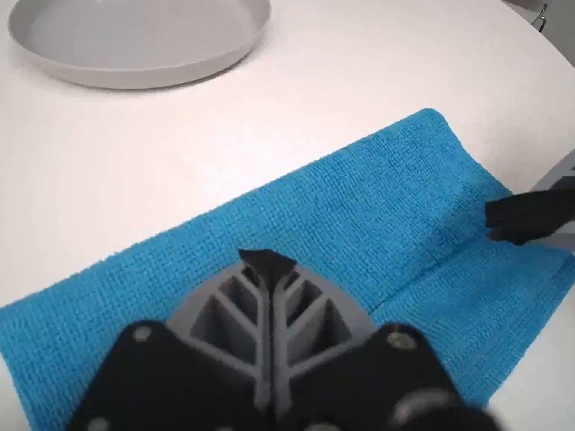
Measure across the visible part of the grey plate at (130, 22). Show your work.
Physical span ≈ 17.9 cm
Opposite edges: (8, 23), (266, 23)
Apparent span = 266 − 8 = 258 px
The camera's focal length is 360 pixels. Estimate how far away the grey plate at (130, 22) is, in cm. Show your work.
Distance from the camera = focal length × physical span / apparent span = 360 × 17.9 / 258 = 25.0 cm
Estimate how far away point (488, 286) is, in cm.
14.4
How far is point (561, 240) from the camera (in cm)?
10.3
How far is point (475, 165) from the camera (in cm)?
19.7
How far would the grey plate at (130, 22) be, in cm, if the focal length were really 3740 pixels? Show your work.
Distance from the camera = focal length × physical span / apparent span = 3740 × 17.9 / 258 = 259.5 cm
